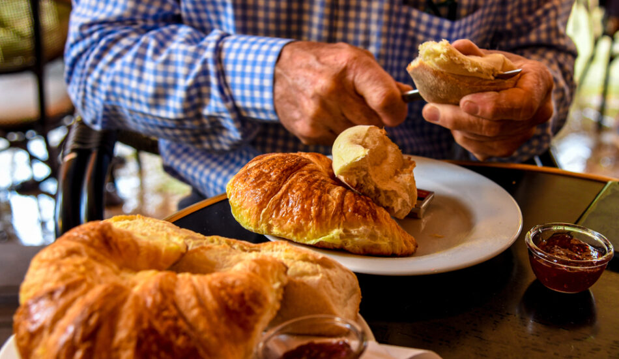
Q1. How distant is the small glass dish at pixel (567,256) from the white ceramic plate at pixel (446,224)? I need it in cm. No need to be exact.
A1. 11 cm.

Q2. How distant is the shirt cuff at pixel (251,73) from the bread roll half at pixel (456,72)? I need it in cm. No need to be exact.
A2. 22 cm.

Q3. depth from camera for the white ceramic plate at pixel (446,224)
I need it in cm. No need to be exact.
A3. 57 cm.

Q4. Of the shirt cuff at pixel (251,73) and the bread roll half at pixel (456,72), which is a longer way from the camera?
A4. The shirt cuff.

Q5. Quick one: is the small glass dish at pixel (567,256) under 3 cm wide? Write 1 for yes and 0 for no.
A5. 0

